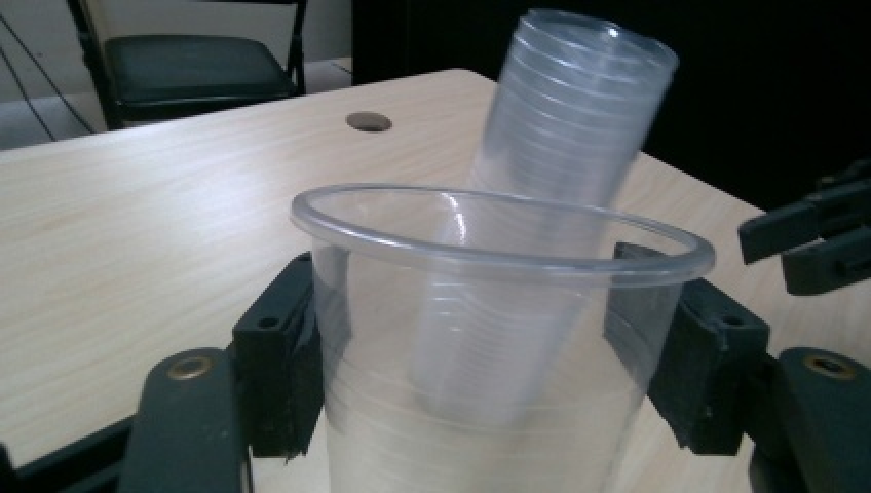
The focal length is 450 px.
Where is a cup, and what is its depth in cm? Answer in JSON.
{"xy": [491, 364], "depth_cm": 6.0}
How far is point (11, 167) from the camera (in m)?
0.32
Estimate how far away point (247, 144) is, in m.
0.40
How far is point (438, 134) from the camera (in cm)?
47.9
